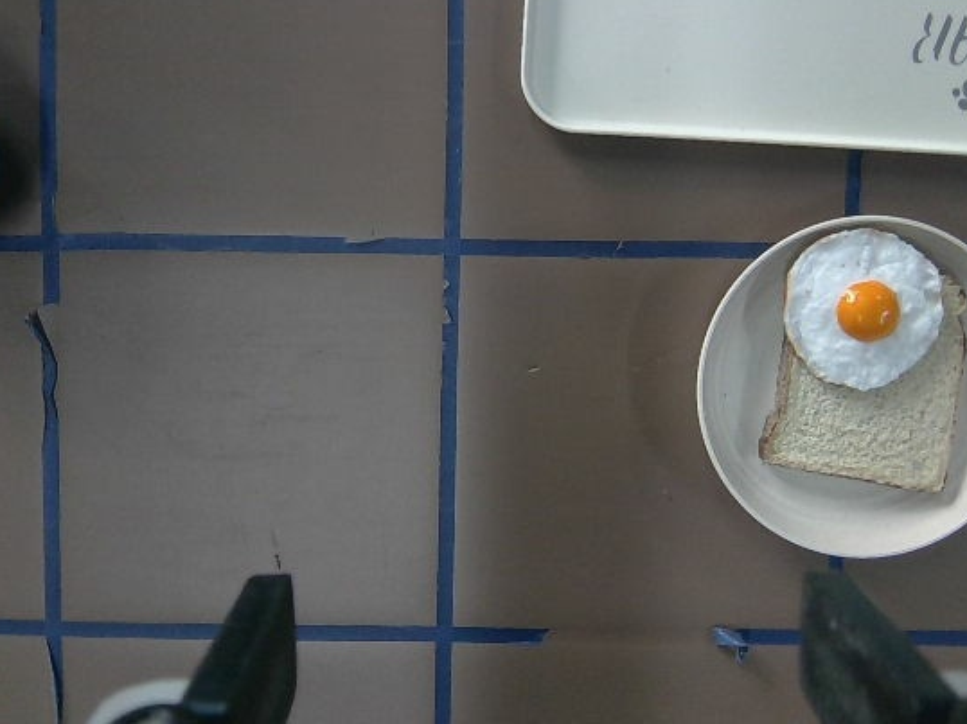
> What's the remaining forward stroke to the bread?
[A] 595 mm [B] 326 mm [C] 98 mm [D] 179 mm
[B] 326 mm
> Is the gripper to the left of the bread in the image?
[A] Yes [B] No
[A] Yes
